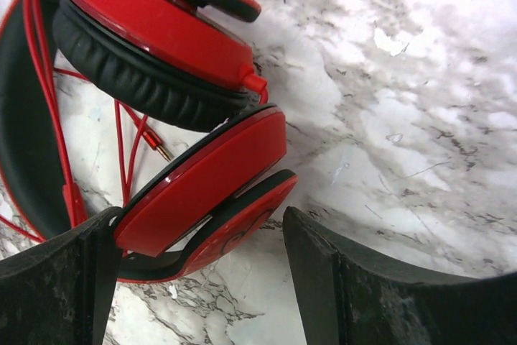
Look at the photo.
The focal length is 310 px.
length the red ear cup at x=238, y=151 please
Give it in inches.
about 2.9 inches
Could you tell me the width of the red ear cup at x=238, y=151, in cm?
about 2.0 centimetres
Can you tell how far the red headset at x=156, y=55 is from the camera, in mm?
about 103 millimetres
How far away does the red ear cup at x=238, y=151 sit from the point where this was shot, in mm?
about 99 millimetres
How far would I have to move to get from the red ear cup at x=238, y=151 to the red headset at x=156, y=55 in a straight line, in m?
about 0.042 metres
